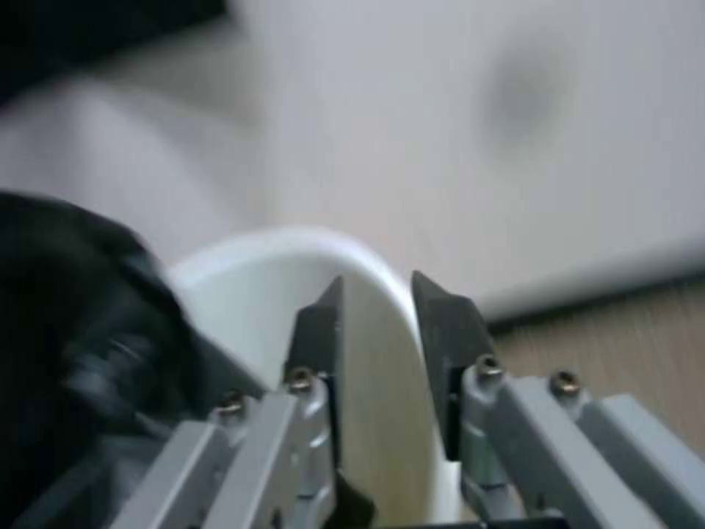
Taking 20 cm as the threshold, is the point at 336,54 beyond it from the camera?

Yes

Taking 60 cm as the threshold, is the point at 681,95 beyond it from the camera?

No

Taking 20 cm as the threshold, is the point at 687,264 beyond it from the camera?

Yes

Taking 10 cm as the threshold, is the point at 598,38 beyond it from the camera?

Yes

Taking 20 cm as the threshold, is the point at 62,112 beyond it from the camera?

Yes

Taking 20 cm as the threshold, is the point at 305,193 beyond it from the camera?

Yes

